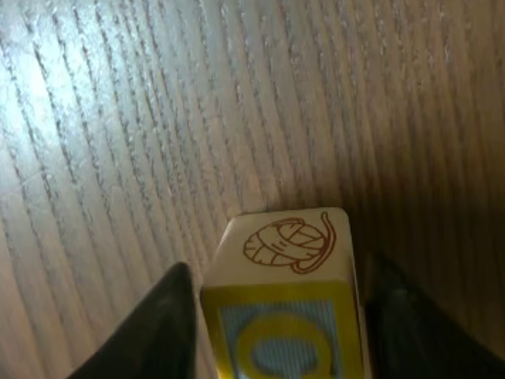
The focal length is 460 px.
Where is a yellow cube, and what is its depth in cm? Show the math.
Position in the image: (278, 288)
Opposite edges: (204, 310), (356, 294)
Size in pixels = sqrt((356 - 204)**2 + (310 - 294)**2) = 153 px
Physical size ~ 2.8 cm
Depth = focal length * physical size / size in pixels = 460 * 2.8 / 153 = 8.4 cm
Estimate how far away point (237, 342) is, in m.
0.084
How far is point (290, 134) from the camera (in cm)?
11.0
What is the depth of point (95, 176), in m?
0.120
